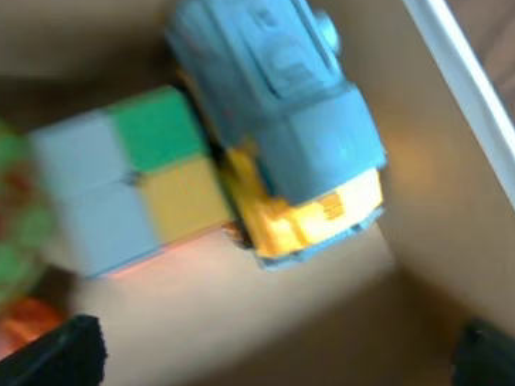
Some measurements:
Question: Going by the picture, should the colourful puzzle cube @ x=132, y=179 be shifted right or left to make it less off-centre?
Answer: Right.

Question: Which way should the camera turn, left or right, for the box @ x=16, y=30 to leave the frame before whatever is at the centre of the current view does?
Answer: Right.

